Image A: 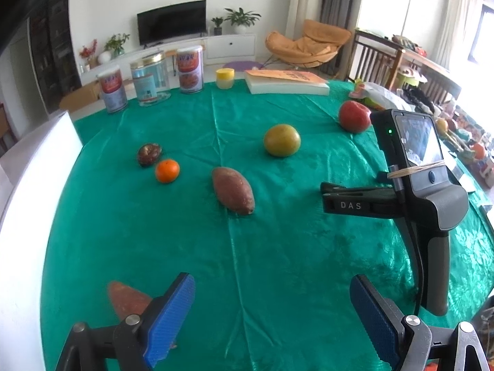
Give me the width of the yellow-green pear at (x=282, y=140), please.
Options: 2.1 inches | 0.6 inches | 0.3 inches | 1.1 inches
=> 2.1 inches
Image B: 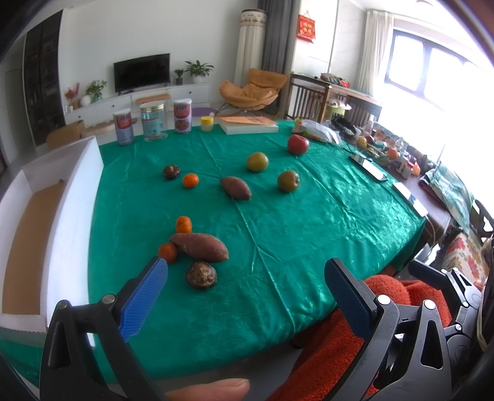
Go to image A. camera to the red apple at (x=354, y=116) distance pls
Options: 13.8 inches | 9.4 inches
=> 13.8 inches
